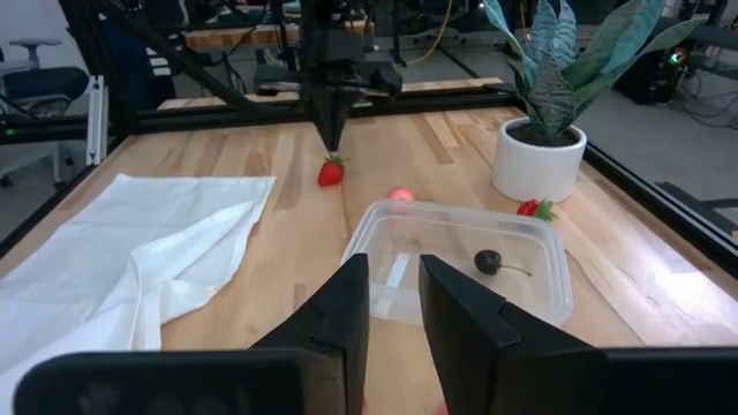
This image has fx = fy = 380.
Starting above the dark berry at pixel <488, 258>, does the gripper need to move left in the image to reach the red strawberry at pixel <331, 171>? Yes
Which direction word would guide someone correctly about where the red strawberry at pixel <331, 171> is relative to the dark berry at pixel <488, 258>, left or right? Left
